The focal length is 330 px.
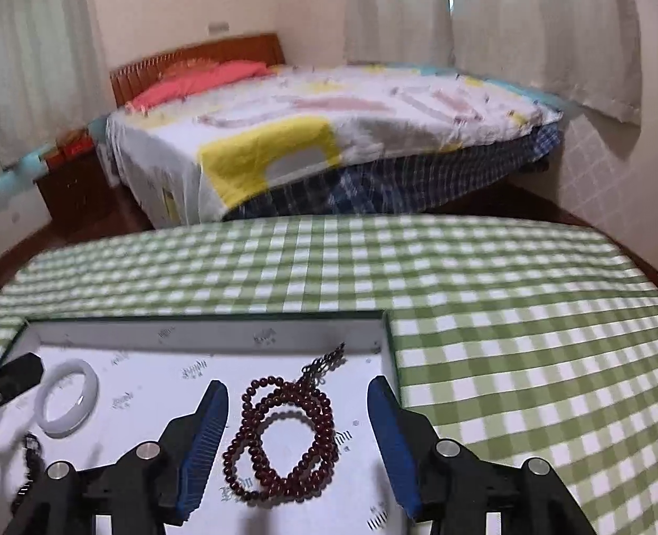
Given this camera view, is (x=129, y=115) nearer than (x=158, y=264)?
No

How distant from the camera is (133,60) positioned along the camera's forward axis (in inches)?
64.83

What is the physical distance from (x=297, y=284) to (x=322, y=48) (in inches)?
92.21

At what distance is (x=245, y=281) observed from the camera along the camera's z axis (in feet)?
0.965

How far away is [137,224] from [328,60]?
5.565 feet

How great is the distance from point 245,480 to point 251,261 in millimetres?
222

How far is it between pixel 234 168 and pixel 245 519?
1.304ft

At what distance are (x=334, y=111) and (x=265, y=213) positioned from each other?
23.1 cm

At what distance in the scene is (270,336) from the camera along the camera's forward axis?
199mm

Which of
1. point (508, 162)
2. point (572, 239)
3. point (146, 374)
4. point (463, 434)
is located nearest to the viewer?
point (463, 434)

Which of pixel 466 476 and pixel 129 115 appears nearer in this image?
pixel 466 476

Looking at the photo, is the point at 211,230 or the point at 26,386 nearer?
the point at 26,386

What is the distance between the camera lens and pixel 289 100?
0.667 meters

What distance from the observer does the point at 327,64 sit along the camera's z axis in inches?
80.17

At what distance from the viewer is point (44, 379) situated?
0.602 feet

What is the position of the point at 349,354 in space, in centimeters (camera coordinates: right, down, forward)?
(1.3, 5.5, 20.1)

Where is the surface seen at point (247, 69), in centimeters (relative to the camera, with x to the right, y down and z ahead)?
(-48.8, -130.4, 178.1)

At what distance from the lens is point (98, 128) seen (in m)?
1.635

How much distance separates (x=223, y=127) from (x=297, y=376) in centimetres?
46.3

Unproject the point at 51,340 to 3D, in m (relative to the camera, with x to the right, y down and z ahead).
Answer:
(-0.260, 0.060, 0.216)

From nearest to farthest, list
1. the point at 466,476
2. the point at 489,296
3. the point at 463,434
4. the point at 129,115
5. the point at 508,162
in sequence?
the point at 466,476 → the point at 463,434 → the point at 489,296 → the point at 508,162 → the point at 129,115

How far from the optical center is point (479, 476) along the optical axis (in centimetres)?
6.0

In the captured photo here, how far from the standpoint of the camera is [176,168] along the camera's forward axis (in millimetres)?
458
